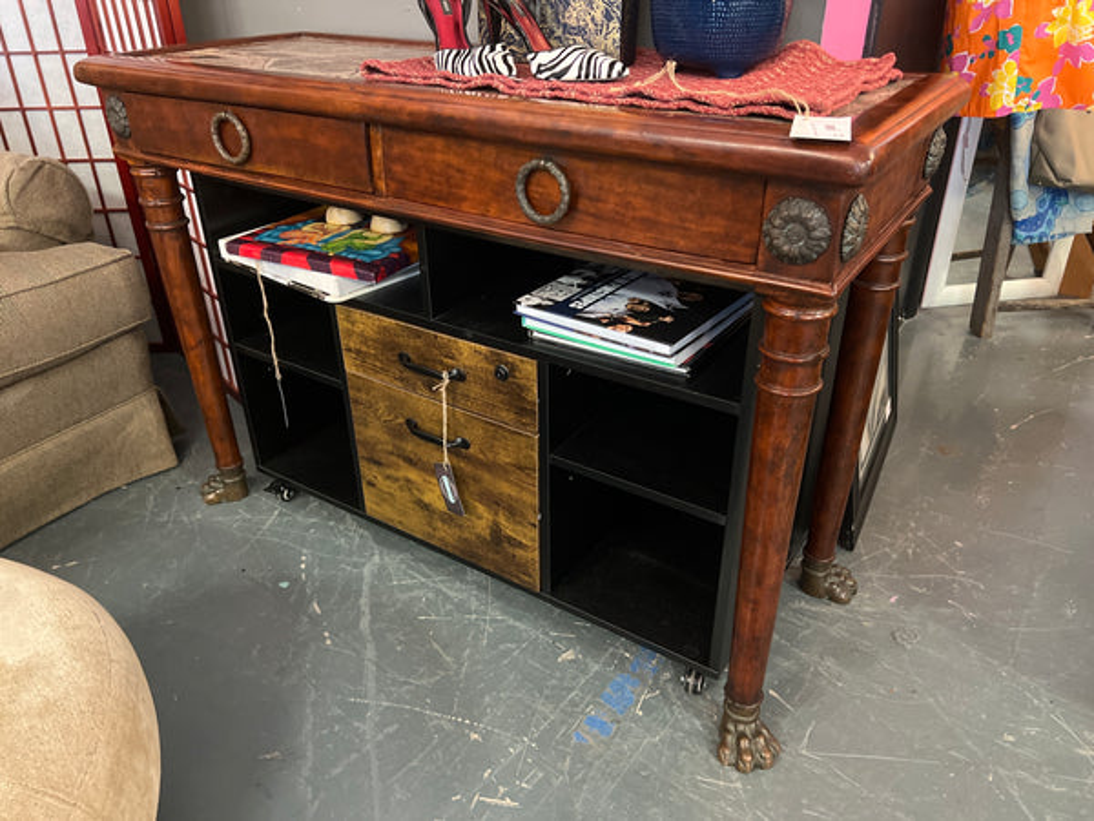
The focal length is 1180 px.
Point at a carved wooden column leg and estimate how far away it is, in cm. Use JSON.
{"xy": [770, 515], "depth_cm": 159.9}
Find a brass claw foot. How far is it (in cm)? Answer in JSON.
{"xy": [746, 739], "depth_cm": 176.7}
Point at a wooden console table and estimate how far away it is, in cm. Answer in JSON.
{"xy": [609, 218], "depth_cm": 151.7}
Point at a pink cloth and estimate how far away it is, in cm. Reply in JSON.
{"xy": [682, 88], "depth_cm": 156.5}
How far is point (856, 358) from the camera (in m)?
1.866
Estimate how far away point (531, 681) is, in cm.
192.6
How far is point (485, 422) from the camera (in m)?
1.872
